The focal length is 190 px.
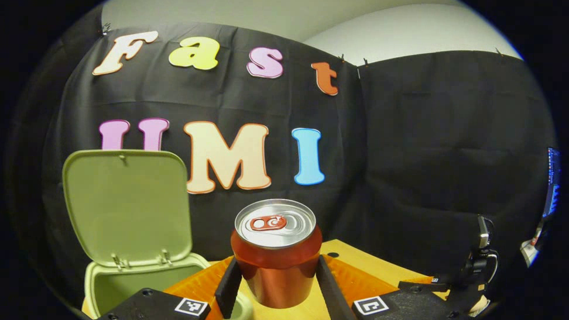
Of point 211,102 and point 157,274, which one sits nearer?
point 157,274

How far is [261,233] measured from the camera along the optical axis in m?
0.090

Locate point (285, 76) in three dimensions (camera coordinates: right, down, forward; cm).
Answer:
(0.6, -45.8, 80.7)

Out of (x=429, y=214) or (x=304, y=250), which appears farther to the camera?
(x=429, y=214)

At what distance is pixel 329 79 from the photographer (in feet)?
3.061

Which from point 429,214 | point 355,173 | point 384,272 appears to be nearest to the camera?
point 384,272

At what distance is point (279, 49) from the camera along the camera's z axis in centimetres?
81.3

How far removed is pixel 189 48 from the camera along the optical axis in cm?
58.9

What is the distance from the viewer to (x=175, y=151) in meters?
0.565

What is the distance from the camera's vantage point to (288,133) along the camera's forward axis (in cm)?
78.7

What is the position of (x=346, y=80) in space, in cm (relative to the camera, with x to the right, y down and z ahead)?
(37.9, -55.6, 99.0)

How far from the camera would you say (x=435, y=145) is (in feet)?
2.207

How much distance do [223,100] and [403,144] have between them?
875mm

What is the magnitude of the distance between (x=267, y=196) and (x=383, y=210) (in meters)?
0.621

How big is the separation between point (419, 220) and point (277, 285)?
0.926 meters

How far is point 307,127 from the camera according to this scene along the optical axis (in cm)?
83.8

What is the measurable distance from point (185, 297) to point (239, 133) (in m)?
0.666
